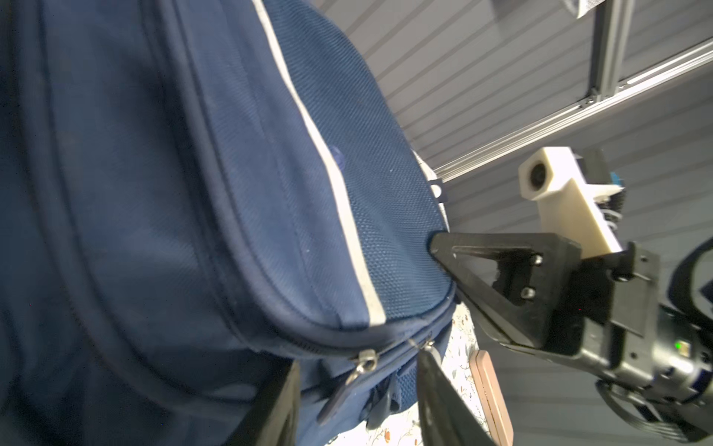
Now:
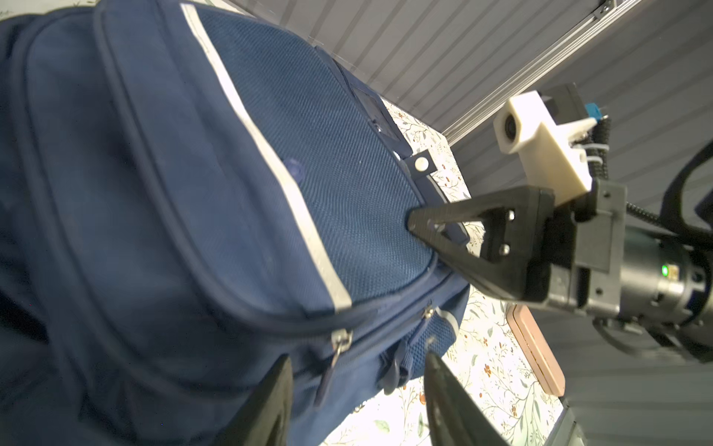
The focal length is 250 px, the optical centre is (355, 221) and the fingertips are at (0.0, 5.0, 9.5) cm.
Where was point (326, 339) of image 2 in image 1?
[351, 358]
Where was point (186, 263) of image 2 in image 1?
[223, 232]
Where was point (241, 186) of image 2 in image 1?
[285, 160]
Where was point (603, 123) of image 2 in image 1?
[620, 193]
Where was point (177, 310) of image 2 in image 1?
[183, 289]
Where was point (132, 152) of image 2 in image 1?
[180, 87]
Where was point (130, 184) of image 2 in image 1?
[156, 132]
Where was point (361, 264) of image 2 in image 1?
[391, 279]
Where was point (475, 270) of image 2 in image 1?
[495, 309]
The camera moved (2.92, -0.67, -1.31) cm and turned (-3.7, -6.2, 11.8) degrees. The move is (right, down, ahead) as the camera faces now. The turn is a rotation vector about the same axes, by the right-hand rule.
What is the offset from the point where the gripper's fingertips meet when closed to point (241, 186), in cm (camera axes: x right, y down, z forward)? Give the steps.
Same point in image 1: (285, 160)
Lens distortion: small
With the camera's turn undone = (285, 160) rotated by (3.7, 6.2, -11.8) degrees = (300, 157)
Disparity in x = 300 − 241 = 59 px
Pixels from centre = 300 − 355 = -55 px
Depth = (focal length × move right − pixels from centre × move ahead) ÷ disparity = (250 × 2.92 − (-55) × (-1.31)) ÷ 59 = (730 − 72.05) ÷ 59 = 657.95 ÷ 59 = 11.2 cm
Right of the camera = (x − centre x) × depth ÷ focal length = (241 − 355) × 11.2 ÷ 250 = -5.1 cm
Down from the camera = (y − centre y) × depth ÷ focal length = (186 − 221) × 11.2 ÷ 250 = -1.6 cm
From the fingertips = (right, down, depth) − fingertips = (-5.1, -1.6, 11.2) − (0.0, 5.0, 9.5) = (-5.1, -6.6, 1.7) cm
Between the fingers? no
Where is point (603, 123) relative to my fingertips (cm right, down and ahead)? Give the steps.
Same point in image 1: (620, 193)
Lens distortion: small
With the camera's turn undone = (620, 193) rotated by (3.7, 6.2, -11.8) degrees = (675, 106)
Disparity in x = 675 − 603 = 72 px
Pixels from centre = 675 − 355 = 320 px
Depth = (focal length × move right − pixels from centre × move ahead) ÷ disparity = (250 × 2.92 − 320 × (-1.31)) ÷ 72 = (730 − (-419.2)) ÷ 72 = 1149.2 ÷ 72 = 16.0 cm
Right of the camera ≈ 15.9 cm
Down from the camera ≈ -5.9 cm
From the fingertips = (right, down, depth) − fingertips = (15.9, -5.9, 16.0) − (0.0, 5.0, 9.5) = (15.9, -10.9, 6.5) cm
Between the fingers? no
